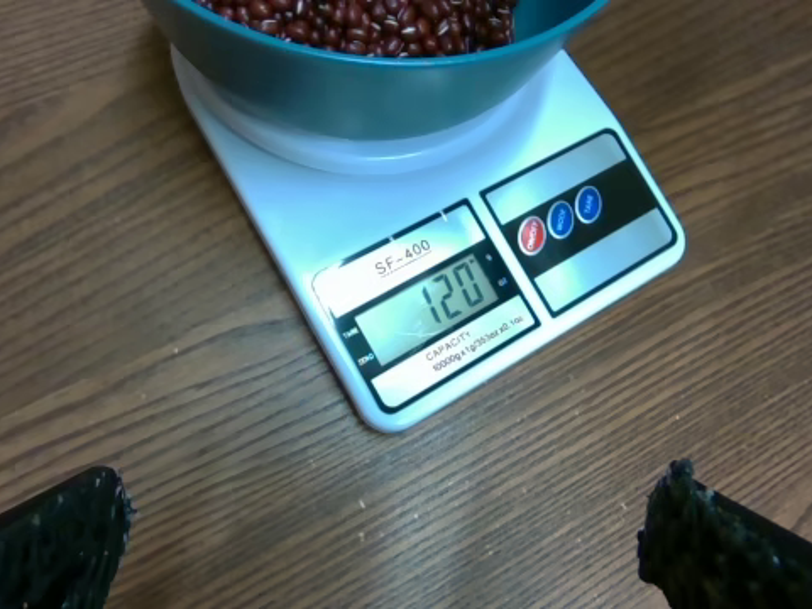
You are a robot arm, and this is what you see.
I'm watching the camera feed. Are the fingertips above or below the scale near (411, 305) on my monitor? below
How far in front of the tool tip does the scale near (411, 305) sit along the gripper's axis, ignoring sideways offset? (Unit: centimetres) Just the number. 10.8
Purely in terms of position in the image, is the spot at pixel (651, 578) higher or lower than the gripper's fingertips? lower
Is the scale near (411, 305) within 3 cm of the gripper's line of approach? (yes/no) yes
